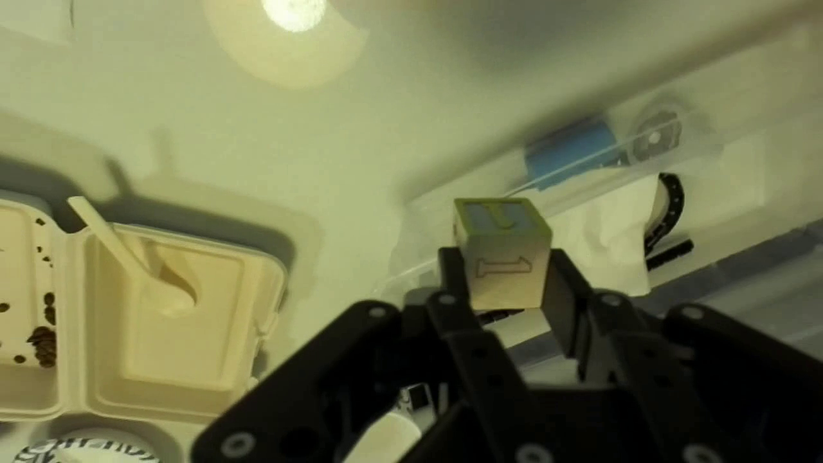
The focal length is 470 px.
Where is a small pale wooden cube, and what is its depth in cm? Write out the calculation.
Pixel: (501, 229)
Endpoints: (502, 199), (502, 308)
Size in the image = 308 - 199 = 109 px
True size: about 3.9 cm
Depth = focal length * true size / size in the image = 470 * 3.9 / 109 = 16.8 cm
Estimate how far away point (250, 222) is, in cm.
37.8
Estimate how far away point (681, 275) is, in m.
0.453
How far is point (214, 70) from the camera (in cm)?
30.8
